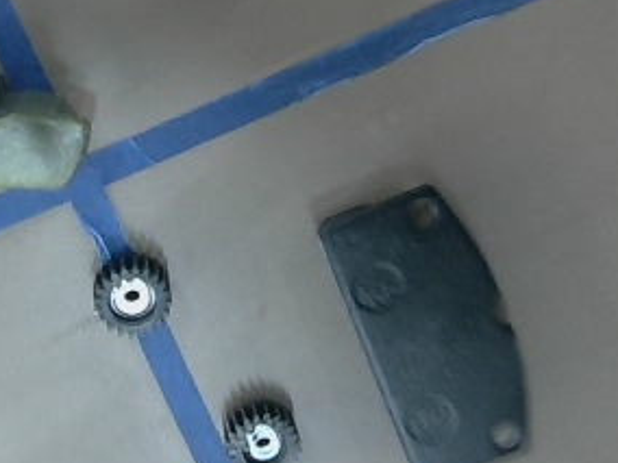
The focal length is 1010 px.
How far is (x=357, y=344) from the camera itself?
316mm

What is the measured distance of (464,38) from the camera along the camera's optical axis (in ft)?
0.95

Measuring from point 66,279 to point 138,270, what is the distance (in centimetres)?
2.3

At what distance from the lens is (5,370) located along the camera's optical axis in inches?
11.79

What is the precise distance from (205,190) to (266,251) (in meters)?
0.03

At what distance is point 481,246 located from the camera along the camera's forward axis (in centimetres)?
31.2

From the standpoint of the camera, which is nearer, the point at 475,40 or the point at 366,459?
the point at 475,40

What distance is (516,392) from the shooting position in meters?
0.32

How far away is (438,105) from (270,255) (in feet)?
0.21

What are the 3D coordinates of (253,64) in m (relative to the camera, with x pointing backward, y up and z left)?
(-0.281, 0.047, 0.015)

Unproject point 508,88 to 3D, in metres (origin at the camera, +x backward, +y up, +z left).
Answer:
(-0.297, 0.041, -0.057)

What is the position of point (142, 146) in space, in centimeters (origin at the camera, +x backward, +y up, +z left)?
(-28.3, 2.4, 4.7)

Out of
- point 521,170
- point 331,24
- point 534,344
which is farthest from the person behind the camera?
point 534,344

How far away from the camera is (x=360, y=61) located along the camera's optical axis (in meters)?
0.29

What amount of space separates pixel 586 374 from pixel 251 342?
106mm

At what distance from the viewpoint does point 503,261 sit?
0.32 metres

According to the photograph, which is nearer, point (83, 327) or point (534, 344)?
point (83, 327)

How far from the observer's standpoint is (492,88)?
0.30 metres

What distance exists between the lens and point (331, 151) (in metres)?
0.29

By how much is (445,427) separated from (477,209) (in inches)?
2.60

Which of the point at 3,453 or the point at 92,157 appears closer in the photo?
the point at 92,157

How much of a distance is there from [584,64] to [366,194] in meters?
0.07

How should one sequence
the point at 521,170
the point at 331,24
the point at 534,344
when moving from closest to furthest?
the point at 331,24
the point at 521,170
the point at 534,344
